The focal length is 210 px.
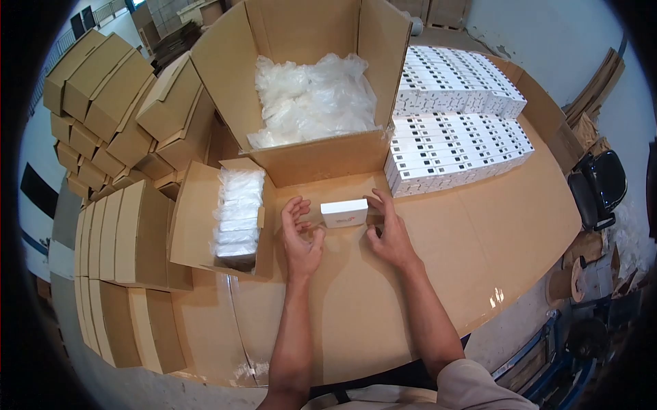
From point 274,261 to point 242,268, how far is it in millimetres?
76

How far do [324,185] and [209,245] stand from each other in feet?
0.955

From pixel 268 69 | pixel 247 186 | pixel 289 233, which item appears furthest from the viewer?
pixel 268 69

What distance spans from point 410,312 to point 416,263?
0.101m

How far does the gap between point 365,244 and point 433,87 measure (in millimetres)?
403

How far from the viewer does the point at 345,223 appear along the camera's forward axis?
42.5 centimetres

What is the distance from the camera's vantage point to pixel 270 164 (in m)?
0.403

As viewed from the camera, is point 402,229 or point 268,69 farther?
point 268,69

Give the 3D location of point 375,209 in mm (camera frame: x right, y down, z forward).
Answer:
(72, 41, 460)

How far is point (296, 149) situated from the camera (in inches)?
14.93

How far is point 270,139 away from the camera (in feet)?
1.513

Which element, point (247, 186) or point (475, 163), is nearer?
point (247, 186)

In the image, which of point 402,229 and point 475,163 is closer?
point 402,229

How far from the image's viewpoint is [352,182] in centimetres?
49.9

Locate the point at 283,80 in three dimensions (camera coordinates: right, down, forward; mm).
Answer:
(-138, -260, 431)

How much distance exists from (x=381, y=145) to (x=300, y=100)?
23.8cm

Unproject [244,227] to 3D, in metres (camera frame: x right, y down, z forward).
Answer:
(-0.181, 0.067, 0.354)

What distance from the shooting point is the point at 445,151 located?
0.449 m

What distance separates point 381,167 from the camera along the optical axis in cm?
51.0

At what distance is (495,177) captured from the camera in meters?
0.516

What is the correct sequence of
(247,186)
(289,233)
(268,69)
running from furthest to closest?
(268,69), (247,186), (289,233)

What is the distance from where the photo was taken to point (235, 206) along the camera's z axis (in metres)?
0.358

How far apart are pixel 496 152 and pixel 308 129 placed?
0.498 metres
